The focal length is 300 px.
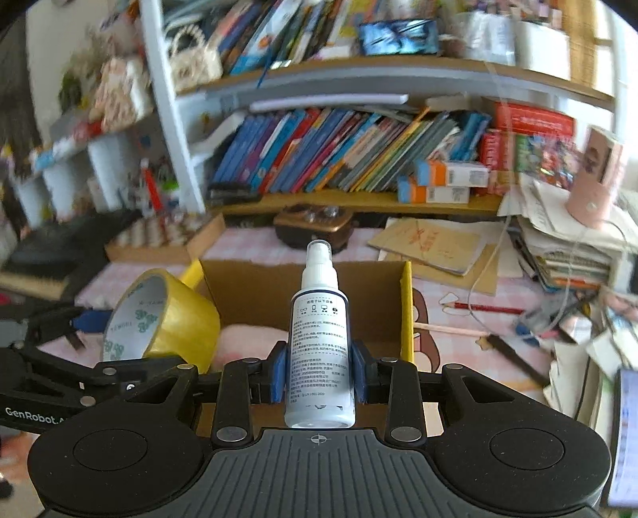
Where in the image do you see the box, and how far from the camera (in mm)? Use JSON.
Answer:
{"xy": [406, 303], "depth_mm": 243}

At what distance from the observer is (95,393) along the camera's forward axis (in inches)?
3.94

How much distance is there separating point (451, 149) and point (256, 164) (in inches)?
17.14

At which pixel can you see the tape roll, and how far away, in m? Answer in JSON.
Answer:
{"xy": [175, 318], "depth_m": 0.150}

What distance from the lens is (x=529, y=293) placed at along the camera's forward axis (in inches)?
14.80

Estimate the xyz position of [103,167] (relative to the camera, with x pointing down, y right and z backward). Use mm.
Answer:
(-350, -708, -732)

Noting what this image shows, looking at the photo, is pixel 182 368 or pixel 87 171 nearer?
pixel 182 368

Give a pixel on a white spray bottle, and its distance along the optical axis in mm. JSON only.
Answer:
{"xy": [321, 347], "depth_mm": 121}

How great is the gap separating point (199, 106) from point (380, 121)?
459 millimetres

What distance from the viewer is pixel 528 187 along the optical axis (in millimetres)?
462

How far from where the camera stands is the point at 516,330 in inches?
12.78

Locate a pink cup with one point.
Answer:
[598, 175]

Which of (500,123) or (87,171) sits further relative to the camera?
(87,171)

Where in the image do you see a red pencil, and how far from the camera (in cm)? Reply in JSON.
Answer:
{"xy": [482, 308], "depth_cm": 36.8}

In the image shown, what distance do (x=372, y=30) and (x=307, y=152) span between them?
30.3cm

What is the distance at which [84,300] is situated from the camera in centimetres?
50.3

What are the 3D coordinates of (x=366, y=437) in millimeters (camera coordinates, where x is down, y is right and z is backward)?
(33, 9, -54)

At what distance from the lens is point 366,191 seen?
0.639m

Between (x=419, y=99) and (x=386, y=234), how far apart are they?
325 mm

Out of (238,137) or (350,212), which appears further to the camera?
(238,137)

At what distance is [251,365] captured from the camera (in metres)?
0.094

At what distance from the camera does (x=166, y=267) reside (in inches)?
21.88
